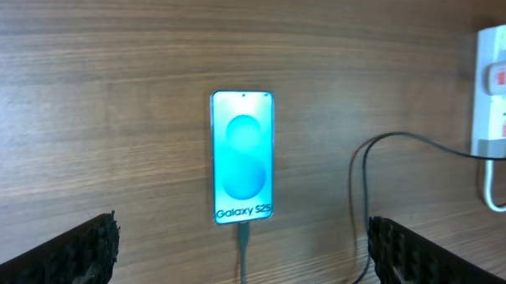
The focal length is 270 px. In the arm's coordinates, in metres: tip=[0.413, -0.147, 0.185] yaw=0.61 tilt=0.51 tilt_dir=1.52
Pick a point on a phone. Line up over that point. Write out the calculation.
Phone: at (241, 108)
Where the gripper would land: (185, 156)
Gap right in the picture ≈ 0.059 m
Gap up in the picture ≈ 0.051 m
Picture right, in the arm's axes = (cos(yaw), sin(yaw)) = (cos(0.61), sin(0.61)) = (0.820, 0.573)
Picture up, in the arm's axes = (-sin(yaw), cos(yaw)) = (-0.573, 0.820)
Move = gap right × picture right + gap up × picture up = 0.059 × (0.820, 0.573) + 0.051 × (-0.573, 0.820) = (0.019, 0.076) m
New position = tip + move = (0.413, -0.147) + (0.019, 0.076) = (0.432, -0.071) m
Length of the move = √(0.019² + 0.076²) = 0.078 m
Lined up before moving (within 0.02 m)? 0.078 ≥ 0.02, so no
